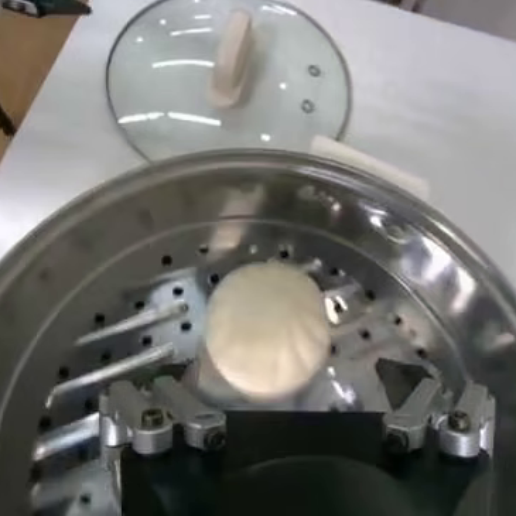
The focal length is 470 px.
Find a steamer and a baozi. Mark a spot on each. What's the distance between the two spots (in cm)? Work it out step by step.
Steamer: at (2, 328), depth ≈ 22.8 cm
Baozi: at (263, 328), depth ≈ 24.9 cm
Offset in the image plane ≈ 12.8 cm
Depth offset = 24.9 - 22.8 = 2.1 cm
Distance = √(offset in the image plane² + depth offset²) = √(12.8² + 2.1²) = 13.0 cm
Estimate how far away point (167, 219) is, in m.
0.29
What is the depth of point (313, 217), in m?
0.30
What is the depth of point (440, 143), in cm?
56.3
